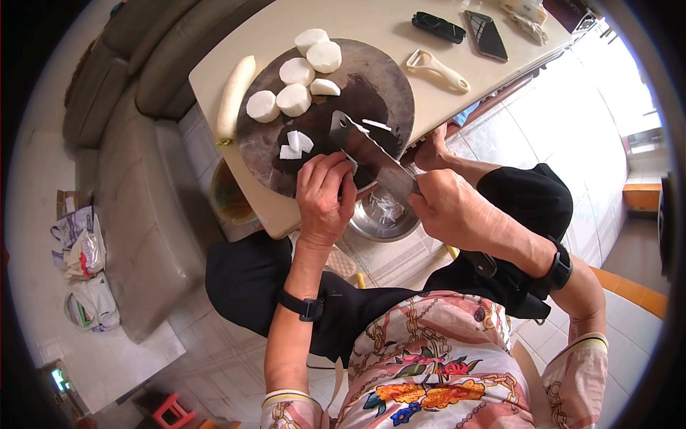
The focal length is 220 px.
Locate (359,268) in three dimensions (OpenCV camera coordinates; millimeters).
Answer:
(68, 165, 840)

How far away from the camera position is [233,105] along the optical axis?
33.8 cm

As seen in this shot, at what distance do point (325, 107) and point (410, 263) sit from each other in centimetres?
66.2

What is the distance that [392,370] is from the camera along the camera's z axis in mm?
218

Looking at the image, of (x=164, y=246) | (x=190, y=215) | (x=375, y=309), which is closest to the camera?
(x=375, y=309)

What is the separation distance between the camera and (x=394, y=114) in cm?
29.6

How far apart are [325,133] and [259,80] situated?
0.191 metres

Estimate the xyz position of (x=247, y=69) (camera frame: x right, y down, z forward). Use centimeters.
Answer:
(-19.4, -32.4, 33.9)

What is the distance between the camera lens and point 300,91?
0.287 metres

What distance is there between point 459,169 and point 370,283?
0.540 meters

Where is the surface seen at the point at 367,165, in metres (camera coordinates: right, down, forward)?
(0.037, -0.088, 0.310)

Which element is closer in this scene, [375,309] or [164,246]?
[375,309]

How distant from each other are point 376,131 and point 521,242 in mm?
243

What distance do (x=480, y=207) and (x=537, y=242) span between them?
2.92 inches

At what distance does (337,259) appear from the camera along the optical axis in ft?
2.736

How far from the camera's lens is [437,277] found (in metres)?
0.458

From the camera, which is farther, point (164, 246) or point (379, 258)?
point (379, 258)

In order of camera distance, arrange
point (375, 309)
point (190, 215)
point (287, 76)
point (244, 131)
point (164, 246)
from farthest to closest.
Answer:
point (190, 215) → point (164, 246) → point (375, 309) → point (244, 131) → point (287, 76)

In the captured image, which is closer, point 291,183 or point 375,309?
point 291,183

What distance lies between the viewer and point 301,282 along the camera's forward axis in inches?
12.22

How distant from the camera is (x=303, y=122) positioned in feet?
1.065

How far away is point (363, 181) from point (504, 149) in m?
0.791

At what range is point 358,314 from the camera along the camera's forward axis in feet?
1.336
